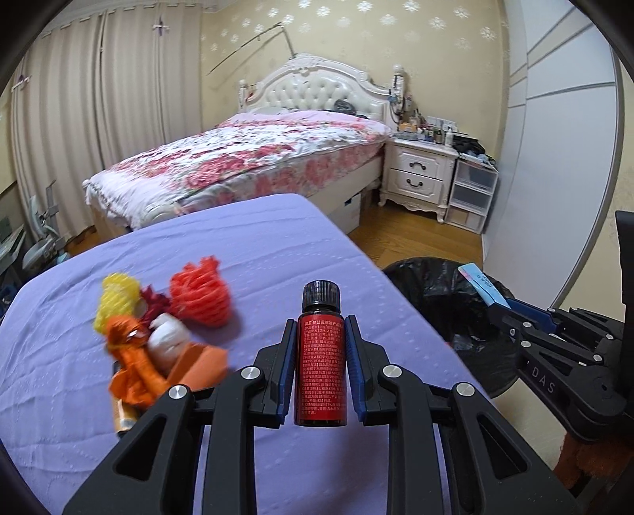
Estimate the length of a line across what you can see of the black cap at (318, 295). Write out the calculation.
Real span: about 1.8 cm
Endpoints: (303, 295), (339, 296)
Span in the image = sqrt((339 - 303)^2 + (296 - 295)^2) = 36 px
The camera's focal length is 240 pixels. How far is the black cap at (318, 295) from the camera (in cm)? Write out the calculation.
Depth = focal length * real span / span in the image = 240 * 1.8 / 36 = 12.0 cm
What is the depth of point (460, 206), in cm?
154.6
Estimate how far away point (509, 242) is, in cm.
84.4
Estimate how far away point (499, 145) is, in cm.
135.9
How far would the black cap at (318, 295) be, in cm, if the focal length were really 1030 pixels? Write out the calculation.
Depth = focal length * real span / span in the image = 1030 * 1.8 / 36 = 51.5 cm
